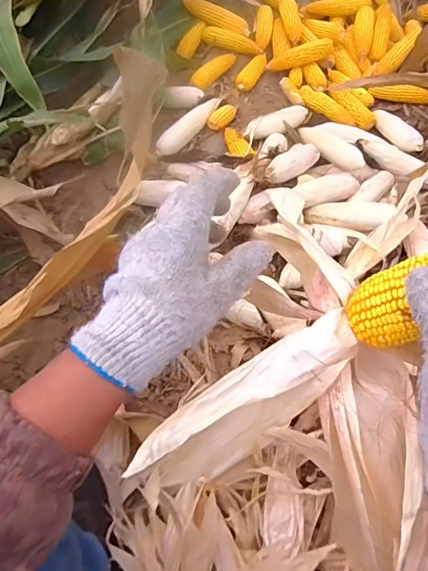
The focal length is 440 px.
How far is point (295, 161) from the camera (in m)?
0.946
